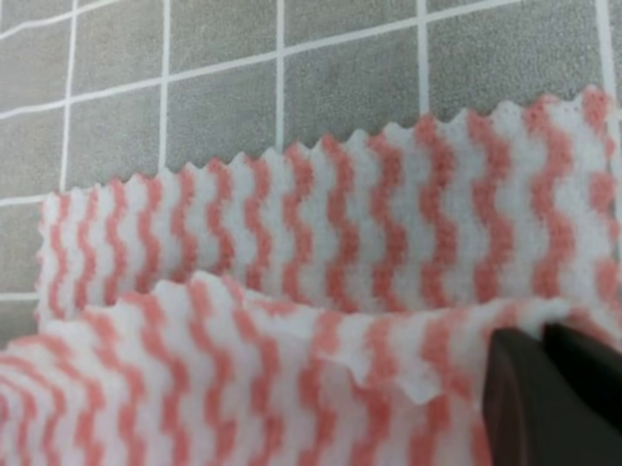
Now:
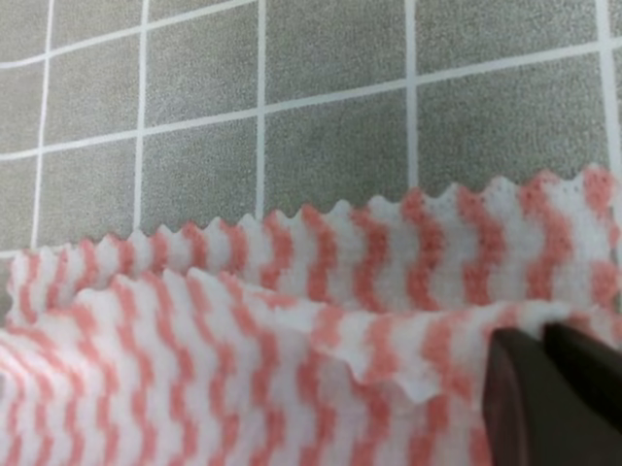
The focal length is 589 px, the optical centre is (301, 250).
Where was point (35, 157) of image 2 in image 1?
[63, 108]
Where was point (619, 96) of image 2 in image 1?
[612, 23]
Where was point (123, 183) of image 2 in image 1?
[149, 126]
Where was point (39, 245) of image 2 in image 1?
[68, 188]
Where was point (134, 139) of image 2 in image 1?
[159, 86]
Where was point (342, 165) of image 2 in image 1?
[358, 99]
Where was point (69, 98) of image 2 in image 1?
[95, 51]
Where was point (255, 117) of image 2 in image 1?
[274, 60]
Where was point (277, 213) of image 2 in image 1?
[298, 144]
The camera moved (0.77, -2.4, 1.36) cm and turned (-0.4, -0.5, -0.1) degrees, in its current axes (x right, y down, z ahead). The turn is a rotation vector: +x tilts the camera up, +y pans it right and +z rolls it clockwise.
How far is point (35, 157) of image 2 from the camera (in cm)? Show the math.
Match in image 1: (63, 108)
Lens distortion: small
Corrected for the turn = (63, 108) rotated by (0.4, 0.5, 0.1) degrees = (69, 104)
Disparity in y = 104 - 157 = -53 px
Pixels from centre = 104 - 250 = -146 px
Depth = (focal length * move down - pixels from centre * move ahead) / disparity = (589 * (-2.4) - (-146) * 1.36) / (-53) = (-1413.6 - (-198.56)) / (-53) = -1215.04 / (-53) = 22.9 cm
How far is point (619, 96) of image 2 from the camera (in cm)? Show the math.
Match in image 1: (612, 23)
Lens distortion: small
Corrected for the turn = (612, 23) rotated by (0.4, 0.5, 0.1) degrees = (620, 18)
Disparity in y = 18 - 96 = -78 px
Pixels from centre = 18 - 250 = -232 px
Depth = (focal length * move down - pixels from centre * move ahead) / disparity = (589 * (-2.4) - (-232) * 1.36) / (-78) = (-1413.6 - (-315.52)) / (-78) = -1098.08 / (-78) = 14.1 cm
